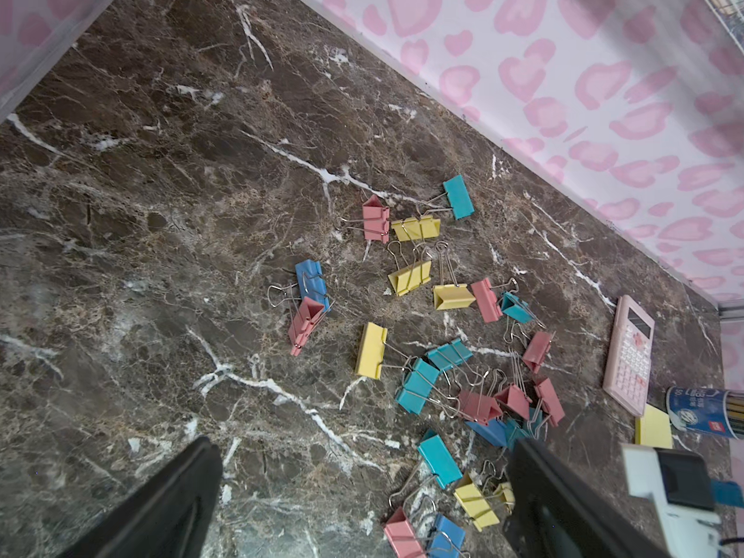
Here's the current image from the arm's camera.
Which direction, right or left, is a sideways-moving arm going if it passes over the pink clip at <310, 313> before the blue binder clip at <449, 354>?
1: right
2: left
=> 1
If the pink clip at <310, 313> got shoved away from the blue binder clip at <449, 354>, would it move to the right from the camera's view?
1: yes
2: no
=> 2
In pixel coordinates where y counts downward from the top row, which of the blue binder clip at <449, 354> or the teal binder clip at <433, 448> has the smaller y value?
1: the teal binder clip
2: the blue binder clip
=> 2
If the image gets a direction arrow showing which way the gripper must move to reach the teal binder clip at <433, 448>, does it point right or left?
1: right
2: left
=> 1
